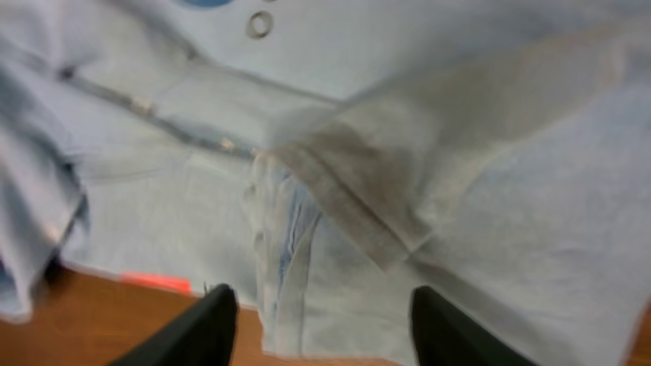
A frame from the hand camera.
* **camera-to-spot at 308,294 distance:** 21.2 centimeters
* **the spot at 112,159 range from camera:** 22.6 centimeters
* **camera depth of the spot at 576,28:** 15.0 centimeters
